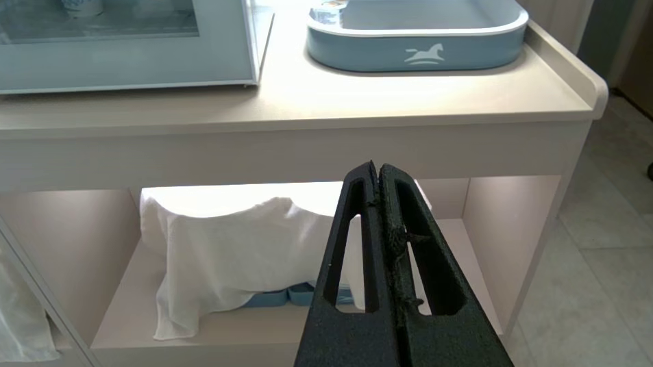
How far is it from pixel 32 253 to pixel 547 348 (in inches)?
51.28

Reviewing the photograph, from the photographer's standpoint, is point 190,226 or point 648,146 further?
point 648,146

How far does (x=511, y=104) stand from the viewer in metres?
0.558

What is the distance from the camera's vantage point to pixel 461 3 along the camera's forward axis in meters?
0.891

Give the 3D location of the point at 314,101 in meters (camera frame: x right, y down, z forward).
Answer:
(-0.015, -0.105, 0.584)

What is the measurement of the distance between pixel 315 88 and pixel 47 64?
340 mm

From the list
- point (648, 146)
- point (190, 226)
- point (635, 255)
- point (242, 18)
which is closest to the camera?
point (242, 18)

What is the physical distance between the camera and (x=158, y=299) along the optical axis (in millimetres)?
914

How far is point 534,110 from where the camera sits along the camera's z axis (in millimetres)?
546

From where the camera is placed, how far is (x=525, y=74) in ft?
2.052

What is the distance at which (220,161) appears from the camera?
0.588 m

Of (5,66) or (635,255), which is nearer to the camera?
(5,66)

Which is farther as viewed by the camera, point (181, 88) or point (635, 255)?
point (635, 255)

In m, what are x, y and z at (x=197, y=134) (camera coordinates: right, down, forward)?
(-0.159, -0.060, 0.561)

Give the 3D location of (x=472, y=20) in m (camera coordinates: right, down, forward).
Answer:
(0.267, -0.298, 0.818)

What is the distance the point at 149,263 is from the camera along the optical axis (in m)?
1.028

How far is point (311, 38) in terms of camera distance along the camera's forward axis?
0.670 m

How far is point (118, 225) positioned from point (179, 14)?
23.74 inches

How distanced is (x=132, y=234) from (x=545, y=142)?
0.897m

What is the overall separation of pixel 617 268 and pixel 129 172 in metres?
1.571

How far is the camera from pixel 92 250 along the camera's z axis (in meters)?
0.894

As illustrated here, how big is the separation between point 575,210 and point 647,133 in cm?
77.1

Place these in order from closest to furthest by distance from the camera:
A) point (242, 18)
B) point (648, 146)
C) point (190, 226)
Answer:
1. point (242, 18)
2. point (190, 226)
3. point (648, 146)
